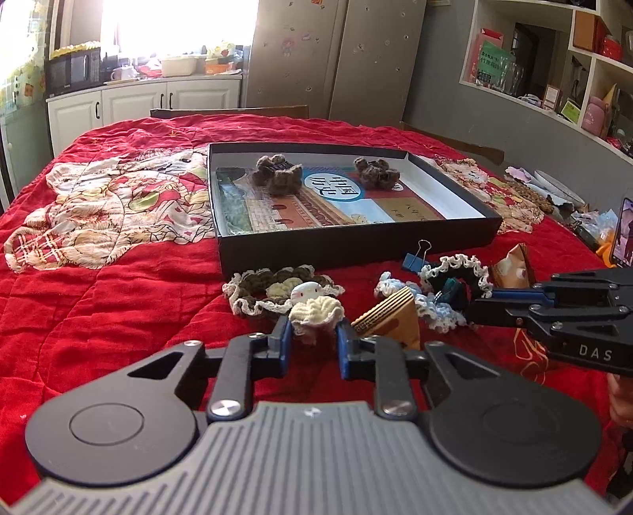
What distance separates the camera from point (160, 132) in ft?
1.592

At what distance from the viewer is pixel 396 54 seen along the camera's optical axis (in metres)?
1.325

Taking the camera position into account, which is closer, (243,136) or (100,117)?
(243,136)

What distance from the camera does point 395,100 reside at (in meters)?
1.498

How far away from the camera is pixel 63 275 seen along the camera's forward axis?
18.3 centimetres

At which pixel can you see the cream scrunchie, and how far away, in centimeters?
[317,311], 14.8 centimeters

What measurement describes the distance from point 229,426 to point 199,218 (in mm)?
260

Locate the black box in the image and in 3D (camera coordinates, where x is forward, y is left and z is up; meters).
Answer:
[356,254], at (0.247, -0.036, -0.002)

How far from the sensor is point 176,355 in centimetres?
8.3

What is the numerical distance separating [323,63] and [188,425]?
158.9cm

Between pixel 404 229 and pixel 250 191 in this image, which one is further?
pixel 250 191

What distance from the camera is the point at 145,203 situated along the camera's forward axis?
288mm

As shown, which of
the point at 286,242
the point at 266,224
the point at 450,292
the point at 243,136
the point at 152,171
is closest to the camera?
the point at 450,292

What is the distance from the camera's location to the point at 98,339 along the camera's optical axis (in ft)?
0.496

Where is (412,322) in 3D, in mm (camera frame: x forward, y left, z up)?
(163, -58, -41)

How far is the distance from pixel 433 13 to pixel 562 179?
4.050 ft

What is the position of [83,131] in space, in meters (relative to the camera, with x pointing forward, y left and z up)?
(1.350, 1.486, 0.778)

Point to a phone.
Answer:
[625,238]

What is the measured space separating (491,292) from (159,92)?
6.232 ft

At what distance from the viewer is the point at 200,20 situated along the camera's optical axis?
4.993 ft
